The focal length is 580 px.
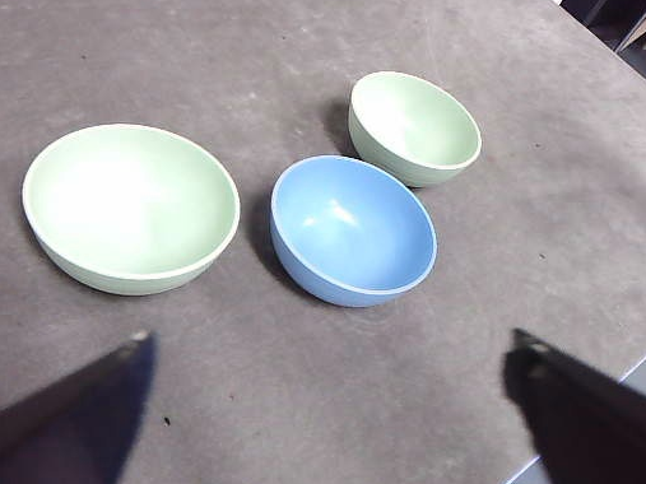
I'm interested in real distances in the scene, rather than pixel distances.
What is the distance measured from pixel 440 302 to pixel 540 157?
0.986 feet

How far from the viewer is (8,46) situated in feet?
1.709

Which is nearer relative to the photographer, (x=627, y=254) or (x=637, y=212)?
(x=627, y=254)

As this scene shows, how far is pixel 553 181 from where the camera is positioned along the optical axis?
67.9cm

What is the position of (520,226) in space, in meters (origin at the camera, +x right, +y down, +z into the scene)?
(0.208, -0.017, 0.606)

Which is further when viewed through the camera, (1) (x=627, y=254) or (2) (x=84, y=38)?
(1) (x=627, y=254)

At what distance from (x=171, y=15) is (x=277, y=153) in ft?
0.701

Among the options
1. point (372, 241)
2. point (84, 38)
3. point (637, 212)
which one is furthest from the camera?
point (637, 212)

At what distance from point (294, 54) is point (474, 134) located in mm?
230

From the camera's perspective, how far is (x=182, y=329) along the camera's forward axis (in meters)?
0.409

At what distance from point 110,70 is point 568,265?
1.604 feet

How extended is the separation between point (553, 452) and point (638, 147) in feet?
2.673

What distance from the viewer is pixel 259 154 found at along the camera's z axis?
0.544 metres

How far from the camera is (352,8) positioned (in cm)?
77.8

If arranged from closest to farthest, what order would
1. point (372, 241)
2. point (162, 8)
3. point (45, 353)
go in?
point (45, 353) → point (372, 241) → point (162, 8)

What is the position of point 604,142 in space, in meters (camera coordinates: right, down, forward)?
(0.381, -0.136, 0.778)

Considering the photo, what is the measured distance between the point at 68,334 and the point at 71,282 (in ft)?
0.135

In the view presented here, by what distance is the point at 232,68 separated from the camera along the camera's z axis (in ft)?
1.998

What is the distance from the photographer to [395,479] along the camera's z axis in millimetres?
390

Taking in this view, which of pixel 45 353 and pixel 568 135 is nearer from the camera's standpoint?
pixel 45 353

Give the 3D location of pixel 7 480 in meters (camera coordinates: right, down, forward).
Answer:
(-0.044, 0.033, 0.082)

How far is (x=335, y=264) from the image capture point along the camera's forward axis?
1.582 ft

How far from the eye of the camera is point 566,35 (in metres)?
0.962
